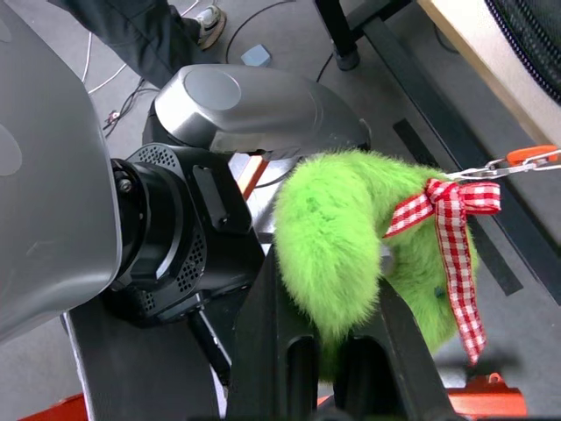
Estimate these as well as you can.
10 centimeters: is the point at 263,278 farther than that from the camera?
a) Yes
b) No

b

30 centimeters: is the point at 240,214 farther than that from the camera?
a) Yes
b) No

b

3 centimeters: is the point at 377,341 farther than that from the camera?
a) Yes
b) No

a

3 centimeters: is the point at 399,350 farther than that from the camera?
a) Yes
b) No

a

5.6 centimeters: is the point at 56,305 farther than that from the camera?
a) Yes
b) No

a

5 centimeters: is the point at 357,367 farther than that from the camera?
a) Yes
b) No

a

